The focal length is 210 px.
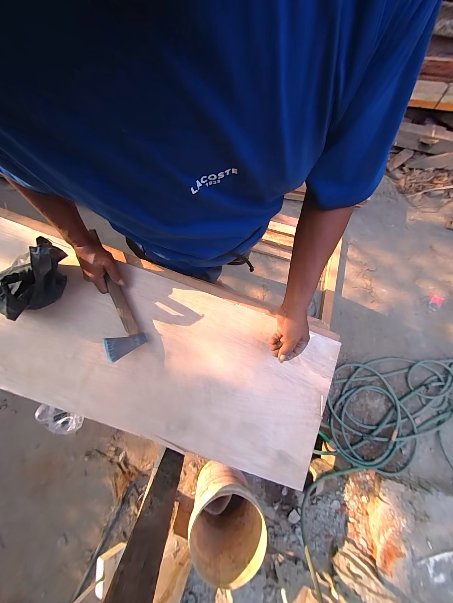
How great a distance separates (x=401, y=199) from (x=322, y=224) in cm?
166.8

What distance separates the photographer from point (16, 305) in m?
0.452

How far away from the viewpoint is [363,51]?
0.172 m

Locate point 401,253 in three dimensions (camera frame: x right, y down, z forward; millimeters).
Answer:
(1190, -329, 1424)

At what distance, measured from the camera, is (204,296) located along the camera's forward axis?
60.2 centimetres

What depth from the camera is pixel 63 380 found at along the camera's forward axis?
0.540 metres

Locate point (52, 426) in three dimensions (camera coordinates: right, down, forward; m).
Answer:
(-0.930, 0.668, 1.120)

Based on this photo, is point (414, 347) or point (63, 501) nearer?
point (63, 501)

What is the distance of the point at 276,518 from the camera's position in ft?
3.689

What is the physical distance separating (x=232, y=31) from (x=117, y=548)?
128.8 cm

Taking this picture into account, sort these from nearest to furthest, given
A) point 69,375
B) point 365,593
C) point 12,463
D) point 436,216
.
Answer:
point 69,375, point 365,593, point 12,463, point 436,216

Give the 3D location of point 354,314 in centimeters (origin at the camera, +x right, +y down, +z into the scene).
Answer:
(83.8, 8.4, 137.6)

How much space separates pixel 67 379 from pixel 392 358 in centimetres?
162.9

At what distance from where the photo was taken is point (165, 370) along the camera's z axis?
0.560 meters

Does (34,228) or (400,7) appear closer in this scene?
(400,7)

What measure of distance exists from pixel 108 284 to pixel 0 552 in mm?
1688

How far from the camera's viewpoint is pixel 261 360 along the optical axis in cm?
58.7

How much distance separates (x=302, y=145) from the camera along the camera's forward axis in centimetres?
23.0

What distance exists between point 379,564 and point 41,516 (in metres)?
1.683

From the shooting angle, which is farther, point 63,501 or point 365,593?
point 63,501

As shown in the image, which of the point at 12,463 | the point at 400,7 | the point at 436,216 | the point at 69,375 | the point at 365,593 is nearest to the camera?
the point at 400,7

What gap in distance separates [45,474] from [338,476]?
1.612m

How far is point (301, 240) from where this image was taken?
1.418 feet
